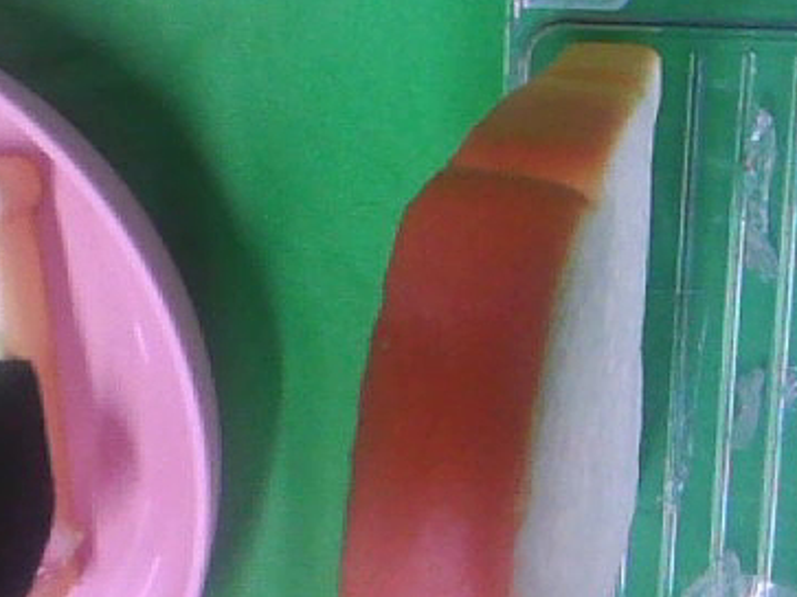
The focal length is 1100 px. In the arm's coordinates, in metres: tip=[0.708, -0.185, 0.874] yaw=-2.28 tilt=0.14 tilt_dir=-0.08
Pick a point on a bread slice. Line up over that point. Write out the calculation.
Bread slice: pixel (495, 477)
Where the gripper would land: (445, 427)
Gap right in the image ≈ 0.006 m
Gap up in the image ≈ -0.003 m
Image right, in the arm's axes = (cos(yaw), sin(yaw)) = (cos(-2.28), sin(-2.28)) = (-0.651, -0.759)
Image up, in the arm's axes = (-sin(yaw), cos(yaw)) = (0.759, -0.651)
Move = gap right × image right + gap up × image up = 0.006 × (-0.651, -0.759) + (-0.003) × (0.759, -0.651) = (-0.006, -0.003) m
Goal = tip + move = (0.708, -0.185) + (-0.006, -0.003) = (0.702, -0.188) m
Distance to move = √((-0.006)² + (-0.003)²) = 0.007 m
Lined up before moving (within 0.02 m)? 0.007 < 0.02, so yes
